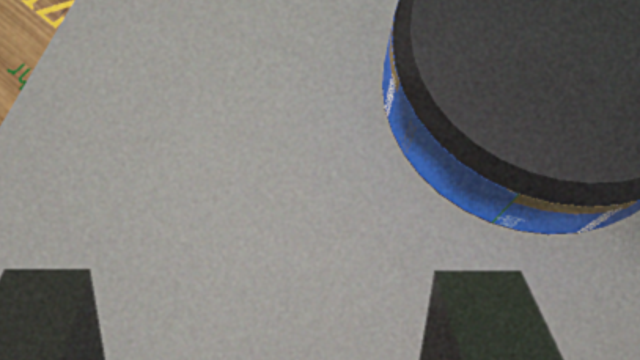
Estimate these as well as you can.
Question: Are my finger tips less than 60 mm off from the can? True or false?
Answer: False

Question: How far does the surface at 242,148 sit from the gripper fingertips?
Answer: Roughly 100 mm

